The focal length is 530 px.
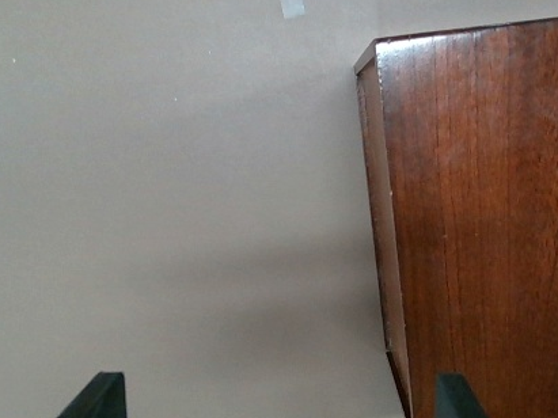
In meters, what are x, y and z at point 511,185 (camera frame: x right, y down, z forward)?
(0.174, -0.018, 0.383)

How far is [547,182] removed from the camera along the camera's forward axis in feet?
1.251

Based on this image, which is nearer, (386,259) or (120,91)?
(386,259)

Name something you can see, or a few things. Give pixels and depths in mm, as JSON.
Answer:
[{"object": "box", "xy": [554, 231], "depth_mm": 387}]

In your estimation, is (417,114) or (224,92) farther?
(224,92)

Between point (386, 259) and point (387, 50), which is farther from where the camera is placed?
point (386, 259)

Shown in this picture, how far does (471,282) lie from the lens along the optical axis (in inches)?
15.67

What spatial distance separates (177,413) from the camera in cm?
65.9

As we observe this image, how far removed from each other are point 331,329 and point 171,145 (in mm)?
284

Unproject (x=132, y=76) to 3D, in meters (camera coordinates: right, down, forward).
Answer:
(-0.162, -0.148, 0.593)

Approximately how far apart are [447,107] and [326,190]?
241 mm

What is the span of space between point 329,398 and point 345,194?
0.824 ft

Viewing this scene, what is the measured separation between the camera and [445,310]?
0.403 metres

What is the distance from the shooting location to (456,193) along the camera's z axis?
0.387 metres

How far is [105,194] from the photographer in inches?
24.32

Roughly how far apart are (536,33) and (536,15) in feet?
0.760

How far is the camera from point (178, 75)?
1.933 feet

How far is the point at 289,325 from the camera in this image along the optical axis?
63.0 cm
